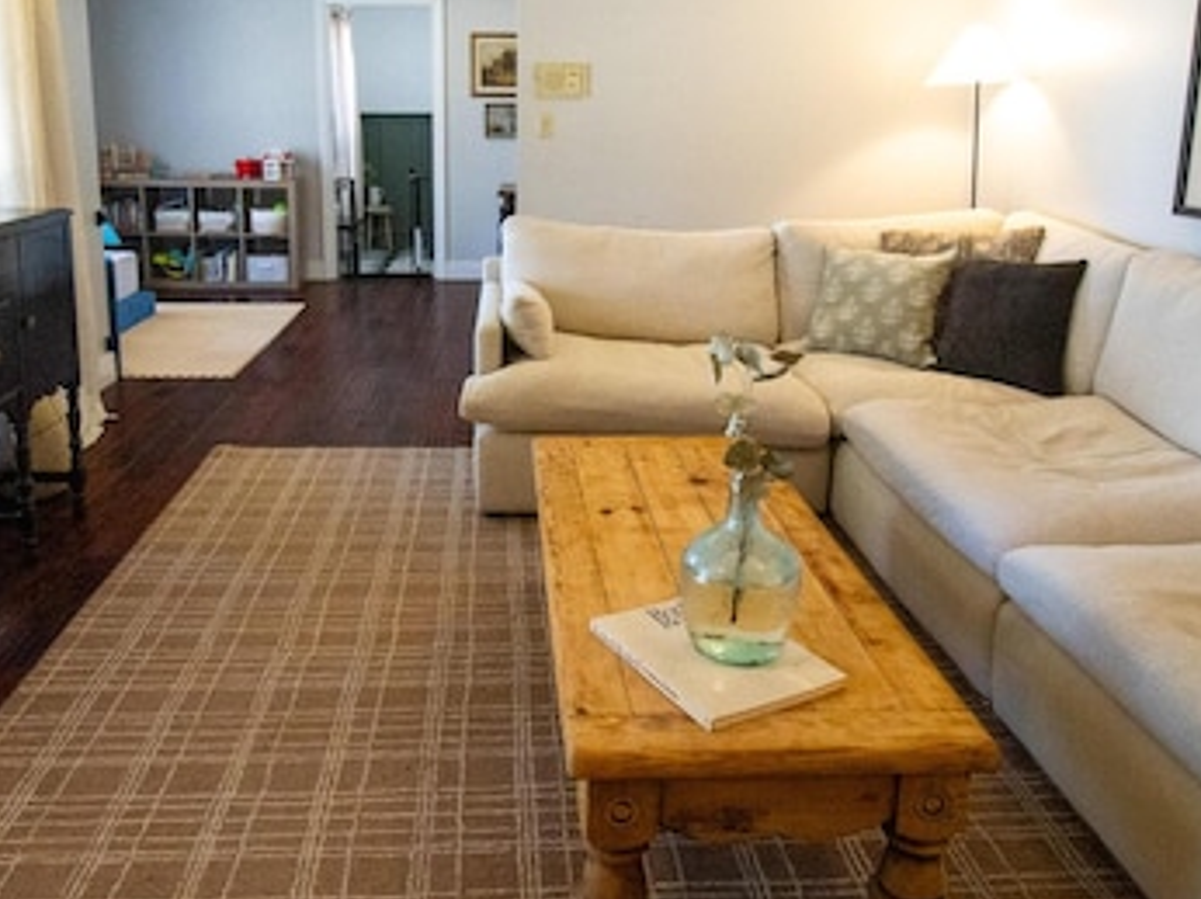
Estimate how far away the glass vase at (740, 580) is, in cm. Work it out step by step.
Endpoints: (751, 470), (731, 665)
Real size ≈ 29.4 cm
Size in the image = √((751 − 731)² + (665 − 470)²) = 196 px
Focal length ≈ 1030 px
Distance = focal length × real size ÷ size in the image = 1030 × 29.4 ÷ 196 = 154.5 cm
